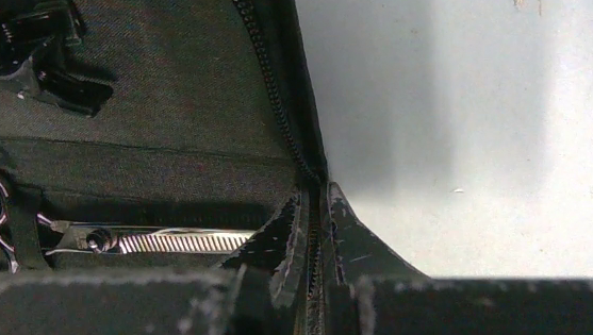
Query: Need to know how much deeper the point at x=96, y=173 is than the glossy black hair clip at x=34, y=44.
(A) 1.1 inches
(B) 2.1 inches
(C) 0.5 inches
Result: A
Query: Can you see whether the point at x=207, y=101 or the point at x=476, y=114 is farther from the camera?
(A) the point at x=476, y=114
(B) the point at x=207, y=101
Result: B
Query: So how far is the point at x=313, y=98 from the glossy black hair clip at x=34, y=44?
(A) 1.0 inches
(B) 1.9 inches
(C) 3.7 inches
Result: C
Query: Compute the depth of the point at x=407, y=252 in camera coordinates.
(A) 5.8 inches
(B) 3.1 inches
(C) 0.9 inches
(D) 1.7 inches
Result: A
